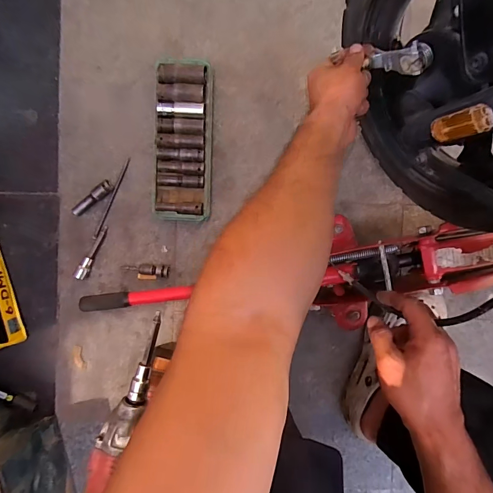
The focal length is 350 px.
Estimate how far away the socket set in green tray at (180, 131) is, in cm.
60.0
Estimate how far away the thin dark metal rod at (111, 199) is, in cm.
61.7
